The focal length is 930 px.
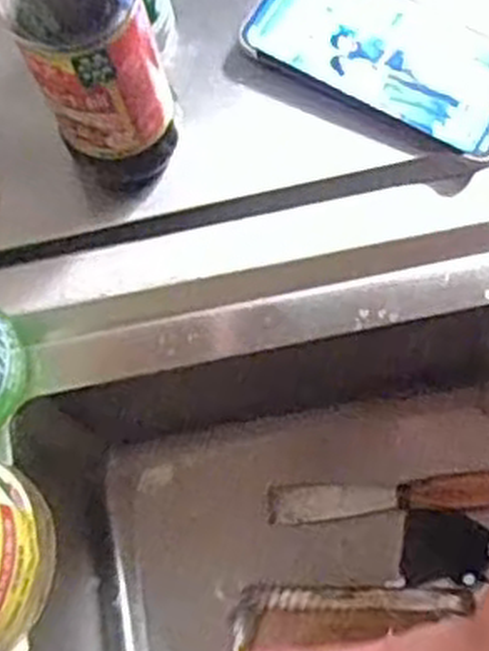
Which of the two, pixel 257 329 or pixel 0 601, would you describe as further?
pixel 257 329

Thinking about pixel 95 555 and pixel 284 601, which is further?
pixel 95 555

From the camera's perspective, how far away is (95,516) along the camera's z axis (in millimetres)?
700

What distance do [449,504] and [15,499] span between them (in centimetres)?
34.2

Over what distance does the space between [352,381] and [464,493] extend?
0.116m

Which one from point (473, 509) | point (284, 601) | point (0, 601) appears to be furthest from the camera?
point (473, 509)

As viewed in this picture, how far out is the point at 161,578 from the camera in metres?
0.702

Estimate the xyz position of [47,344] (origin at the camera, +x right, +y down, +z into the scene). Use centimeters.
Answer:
(-11.3, 1.1, 55.0)

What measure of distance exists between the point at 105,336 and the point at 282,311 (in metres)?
0.104

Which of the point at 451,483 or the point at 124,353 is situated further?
the point at 451,483

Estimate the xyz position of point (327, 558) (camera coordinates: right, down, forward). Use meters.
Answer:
(0.063, 0.175, 0.708)

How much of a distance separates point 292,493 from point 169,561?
4.08 inches

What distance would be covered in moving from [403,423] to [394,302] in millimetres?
205

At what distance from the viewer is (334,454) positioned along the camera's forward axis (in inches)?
28.14

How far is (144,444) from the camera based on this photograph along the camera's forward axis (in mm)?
708

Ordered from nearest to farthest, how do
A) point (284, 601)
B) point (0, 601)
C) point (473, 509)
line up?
point (0, 601)
point (284, 601)
point (473, 509)

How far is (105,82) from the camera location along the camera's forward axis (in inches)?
17.42

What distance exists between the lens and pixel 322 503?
71.3 cm

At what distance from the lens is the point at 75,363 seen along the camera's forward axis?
0.543 metres

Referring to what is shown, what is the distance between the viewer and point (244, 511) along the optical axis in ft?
2.336

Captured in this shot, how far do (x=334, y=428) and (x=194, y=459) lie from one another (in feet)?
0.357

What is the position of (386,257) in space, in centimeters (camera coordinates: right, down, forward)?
(8.2, -3.9, 53.5)

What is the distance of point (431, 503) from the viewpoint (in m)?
0.685
